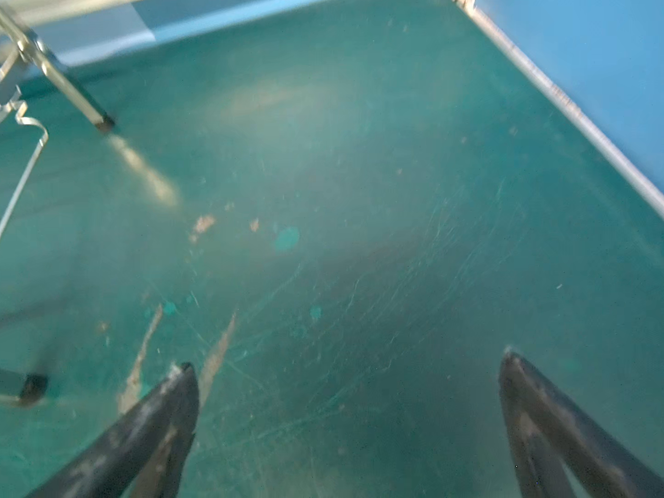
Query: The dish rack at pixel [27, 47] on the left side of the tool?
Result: yep
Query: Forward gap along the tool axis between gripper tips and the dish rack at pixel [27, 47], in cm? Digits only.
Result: 20.1
